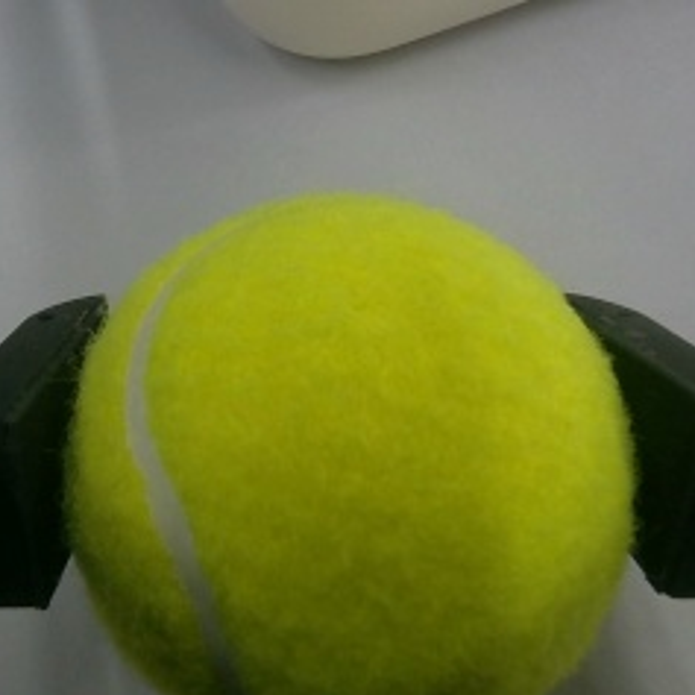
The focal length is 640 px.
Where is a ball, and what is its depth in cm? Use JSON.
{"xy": [350, 485], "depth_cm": 6.3}
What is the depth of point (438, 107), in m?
0.15
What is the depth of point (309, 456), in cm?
6.4
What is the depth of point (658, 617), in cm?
10.1
